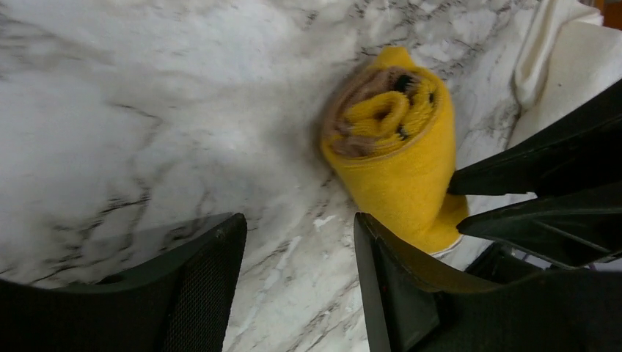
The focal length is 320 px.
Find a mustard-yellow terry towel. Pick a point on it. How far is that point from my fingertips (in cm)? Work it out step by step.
Where the fingertips would meet: pixel (298, 219), depth ~ 14.9 cm
Mustard-yellow terry towel: pixel (387, 142), depth ~ 14.1 cm
Ahead = object depth - fingertip depth = 14.1 - 14.9 = -0.8 cm
Right of the fingertips ~ 4.0 cm
Down from the fingertips ~ -3.5 cm
Total distance = sqrt(ahead**2 + right**2 + down**2) = sqrt((-0.8)**2 + 4.0**2 + (-3.5)**2) = 5.4 cm
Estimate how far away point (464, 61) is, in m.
0.258
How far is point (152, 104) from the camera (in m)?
0.112
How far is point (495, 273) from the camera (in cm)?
47.5
